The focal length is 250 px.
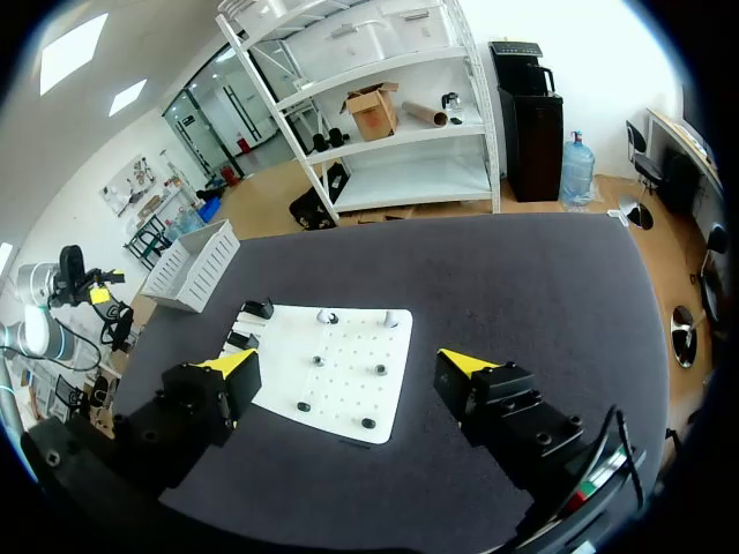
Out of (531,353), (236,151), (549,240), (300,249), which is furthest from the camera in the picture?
(236,151)

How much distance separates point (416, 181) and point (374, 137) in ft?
1.644

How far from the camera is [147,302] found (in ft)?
6.690

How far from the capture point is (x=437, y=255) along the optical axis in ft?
1.094

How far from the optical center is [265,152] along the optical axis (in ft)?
11.801

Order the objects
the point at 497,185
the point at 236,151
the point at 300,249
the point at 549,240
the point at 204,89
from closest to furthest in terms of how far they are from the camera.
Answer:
the point at 549,240, the point at 300,249, the point at 497,185, the point at 204,89, the point at 236,151

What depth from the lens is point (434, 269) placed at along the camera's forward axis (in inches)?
12.57

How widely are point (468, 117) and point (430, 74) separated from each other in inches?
16.84

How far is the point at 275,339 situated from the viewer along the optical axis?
1.092 feet

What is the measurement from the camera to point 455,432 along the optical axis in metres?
0.183

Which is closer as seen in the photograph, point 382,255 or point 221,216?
point 382,255

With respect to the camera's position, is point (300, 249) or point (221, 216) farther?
point (221, 216)

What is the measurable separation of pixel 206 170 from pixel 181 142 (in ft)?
2.895

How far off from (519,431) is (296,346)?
0.302 meters

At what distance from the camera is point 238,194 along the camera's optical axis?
11.408 ft

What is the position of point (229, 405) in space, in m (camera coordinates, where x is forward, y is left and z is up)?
(0.069, 0.045, -0.049)

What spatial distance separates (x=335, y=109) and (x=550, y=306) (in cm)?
178.5

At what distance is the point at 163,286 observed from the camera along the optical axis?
24.25 inches

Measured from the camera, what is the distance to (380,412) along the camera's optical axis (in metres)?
0.219

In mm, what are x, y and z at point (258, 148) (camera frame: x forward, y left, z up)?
(3580, 1655, 2072)

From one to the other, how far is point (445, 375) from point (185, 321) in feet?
1.923

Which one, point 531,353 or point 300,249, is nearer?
point 531,353

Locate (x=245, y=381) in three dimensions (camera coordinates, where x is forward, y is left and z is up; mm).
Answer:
(85, 45, -46)
